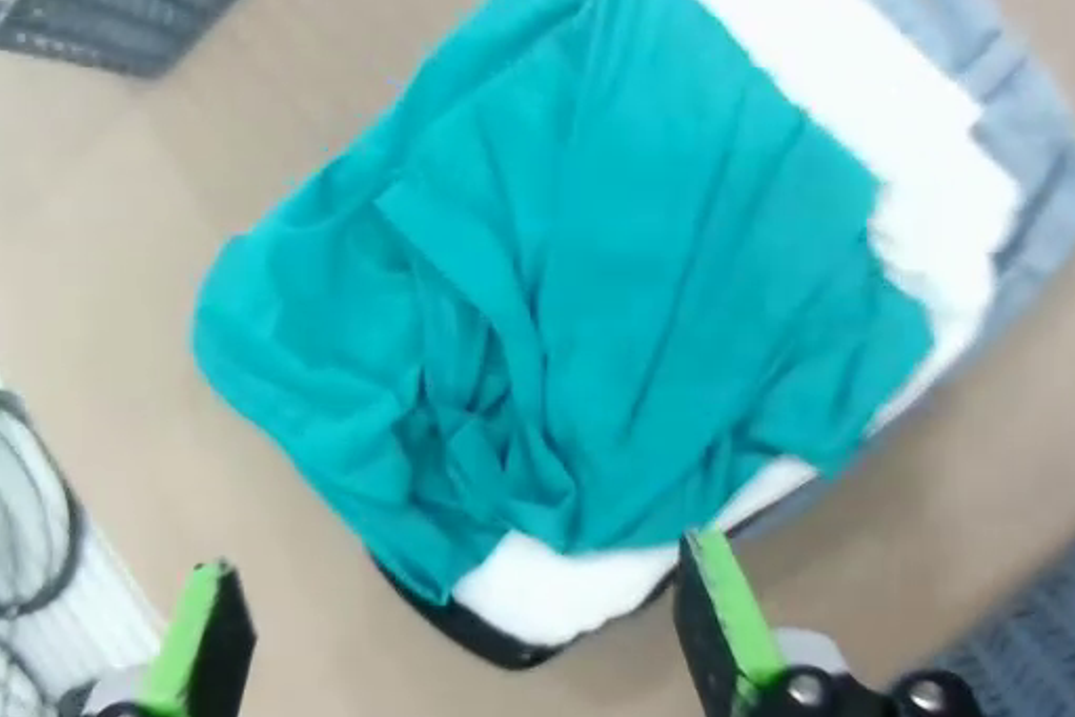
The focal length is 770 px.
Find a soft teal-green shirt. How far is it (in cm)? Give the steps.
Pixel: (583, 289)
Opposite edges: (387, 114), (736, 488)
Apparent size = sqrt((736 - 387)^2 + (488 - 114)^2) = 512 px
Physical size: about 18.3 cm
Distance from the camera = focal length * physical size / apparent size = 770 * 18.3 / 512 = 27.5 cm
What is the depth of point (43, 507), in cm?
59.0
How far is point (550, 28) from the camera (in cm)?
24.6
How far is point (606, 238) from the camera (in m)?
0.245
